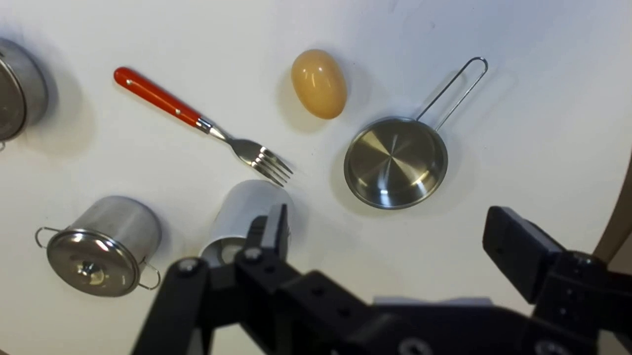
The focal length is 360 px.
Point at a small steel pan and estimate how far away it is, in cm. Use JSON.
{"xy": [396, 158], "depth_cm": 35.0}
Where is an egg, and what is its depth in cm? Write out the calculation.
Position in the image: (319, 83)
Opposite edges: (305, 51), (335, 117)
Apparent size = sqrt((335 - 305)^2 + (117 - 51)^2) = 72 px
Actual size: about 6.2 cm
Distance = focal length * actual size / apparent size = 360 * 6.2 / 72 = 31.0 cm
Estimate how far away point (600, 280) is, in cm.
10.6
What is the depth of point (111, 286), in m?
0.382
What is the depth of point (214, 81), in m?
0.346
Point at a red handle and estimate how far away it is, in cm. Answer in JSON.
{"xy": [128, 78], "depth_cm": 33.8}
